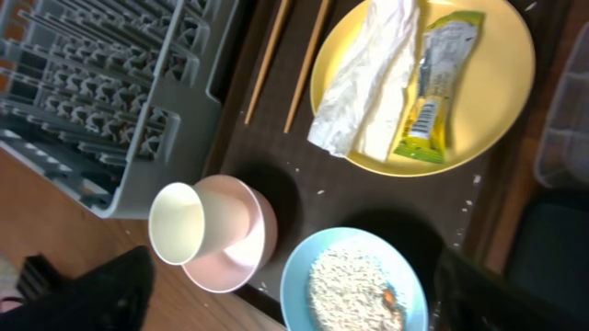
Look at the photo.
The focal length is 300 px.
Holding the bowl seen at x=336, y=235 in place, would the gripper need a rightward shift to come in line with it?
yes
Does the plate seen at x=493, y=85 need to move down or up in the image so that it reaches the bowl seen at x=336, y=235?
down
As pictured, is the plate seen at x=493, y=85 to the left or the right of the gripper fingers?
right
